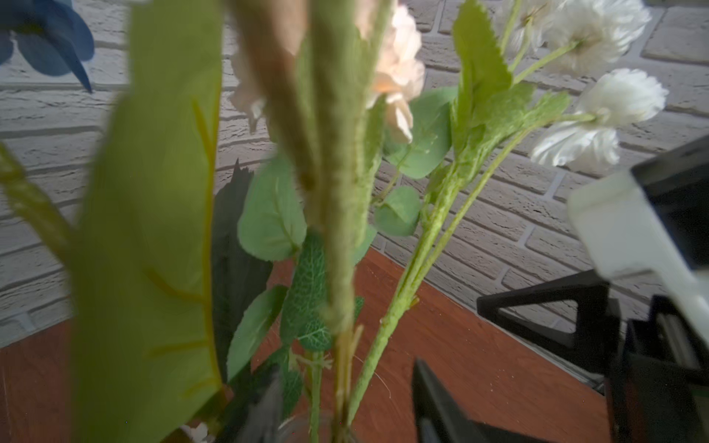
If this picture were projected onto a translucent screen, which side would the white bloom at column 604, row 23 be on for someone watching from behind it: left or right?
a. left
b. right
a.
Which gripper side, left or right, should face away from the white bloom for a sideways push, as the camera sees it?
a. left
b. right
a.
